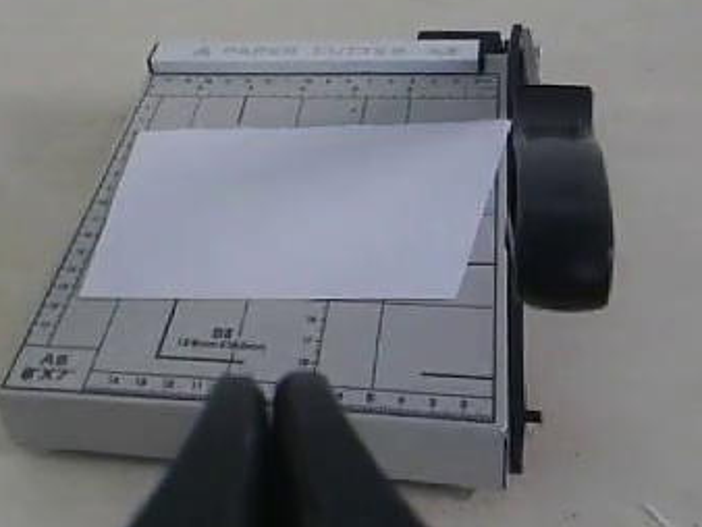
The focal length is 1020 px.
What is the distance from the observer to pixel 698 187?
0.476 m

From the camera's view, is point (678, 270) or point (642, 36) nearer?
point (678, 270)

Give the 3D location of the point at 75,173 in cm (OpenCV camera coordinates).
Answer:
(-14.3, -4.7, 52.1)

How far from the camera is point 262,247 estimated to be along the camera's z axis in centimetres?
40.7

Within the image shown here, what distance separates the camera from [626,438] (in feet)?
1.247

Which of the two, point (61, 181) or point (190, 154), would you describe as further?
point (61, 181)

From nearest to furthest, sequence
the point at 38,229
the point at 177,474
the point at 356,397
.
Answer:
1. the point at 177,474
2. the point at 356,397
3. the point at 38,229

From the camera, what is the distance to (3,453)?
1.290ft

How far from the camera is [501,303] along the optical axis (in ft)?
1.234

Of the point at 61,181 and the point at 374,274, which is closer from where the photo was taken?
the point at 374,274

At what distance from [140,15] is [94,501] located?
1.190 ft

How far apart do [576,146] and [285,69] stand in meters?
0.283

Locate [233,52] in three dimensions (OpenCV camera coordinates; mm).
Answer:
(-58, -105, 500)

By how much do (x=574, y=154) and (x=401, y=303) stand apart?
0.166 metres

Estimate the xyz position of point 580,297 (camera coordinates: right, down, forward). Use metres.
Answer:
(0.042, 0.006, 0.195)

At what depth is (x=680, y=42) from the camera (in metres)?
0.565

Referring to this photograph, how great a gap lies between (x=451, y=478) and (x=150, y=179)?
183 mm

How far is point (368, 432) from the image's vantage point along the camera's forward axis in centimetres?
35.1

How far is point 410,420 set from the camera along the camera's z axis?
0.344 meters

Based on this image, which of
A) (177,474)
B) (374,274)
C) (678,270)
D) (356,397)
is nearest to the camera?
(177,474)

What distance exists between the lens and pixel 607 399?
0.393m

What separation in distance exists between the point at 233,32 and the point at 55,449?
0.314m

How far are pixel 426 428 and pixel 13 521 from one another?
0.503ft
